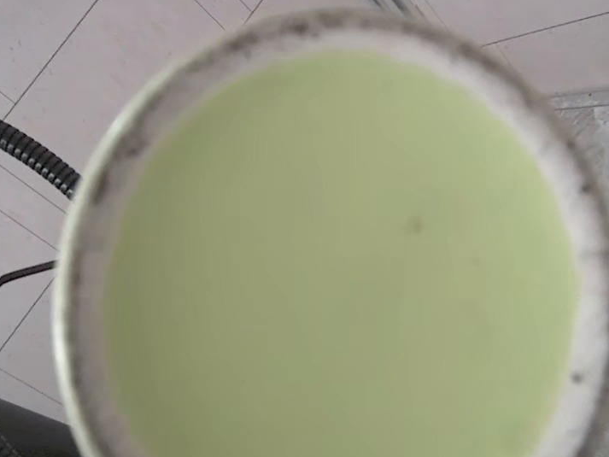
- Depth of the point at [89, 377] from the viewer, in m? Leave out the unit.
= 0.068
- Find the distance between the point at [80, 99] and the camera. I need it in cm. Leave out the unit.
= 69.6
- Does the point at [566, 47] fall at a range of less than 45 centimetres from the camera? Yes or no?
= no
